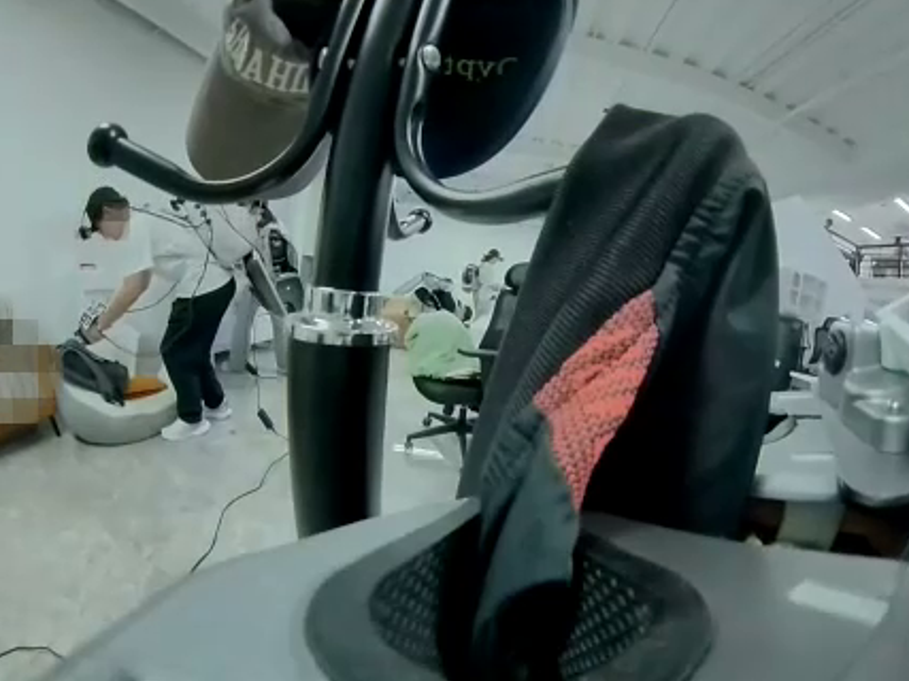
Question: Which of the two, the grey cap or the cloth at <435, 339>, is further from the camera?
Answer: the cloth

Question: Please determine how far apart the cloth at <435, 339> and the grey cap at <258, 109> are.
Answer: approx. 171.3 centimeters

Question: How about the cloth at <435, 339>, does it exceed 50 centimeters across? Yes or no?
Answer: no

Question: How much distance separates the camera from the fabric at <477, 111>?
Answer: approx. 12.9 centimeters

